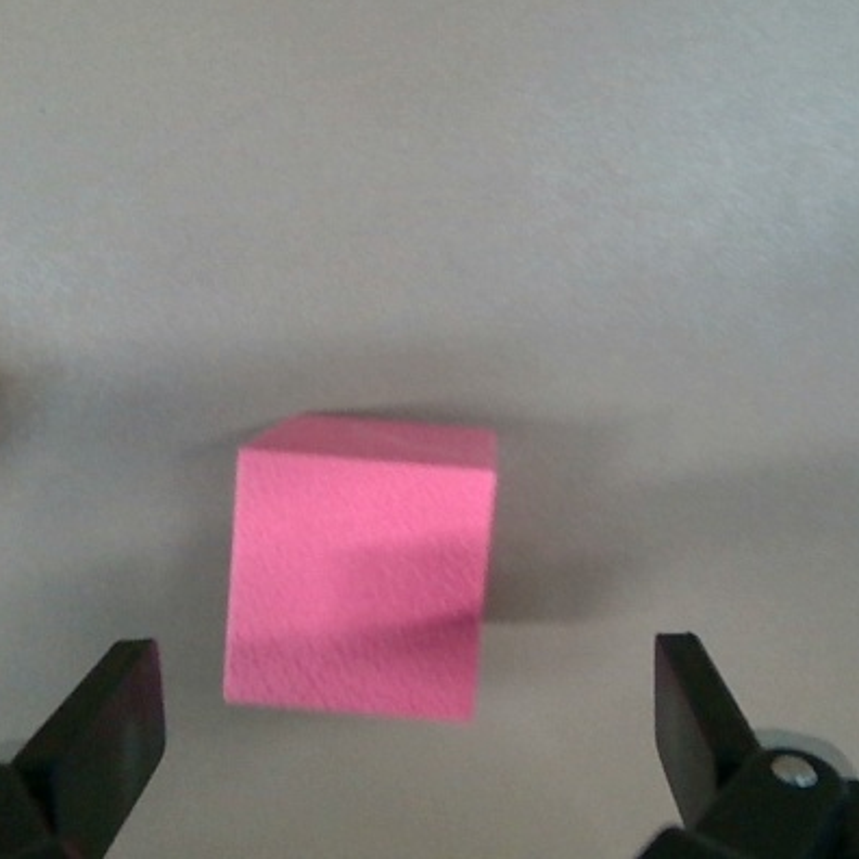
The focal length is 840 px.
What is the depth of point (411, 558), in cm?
19.0
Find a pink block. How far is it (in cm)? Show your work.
Position in the image: (363, 513)
Edge pixels: (232, 555), (485, 576)
Apparent size = √((485 − 232)² + (576 − 555)²) = 254 px
Physical size ≈ 5.8 cm
Distance from the camera = focal length × physical size ÷ apparent size = 840 × 5.8 ÷ 254 = 19.2 cm
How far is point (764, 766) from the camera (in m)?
0.106
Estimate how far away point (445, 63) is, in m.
0.237
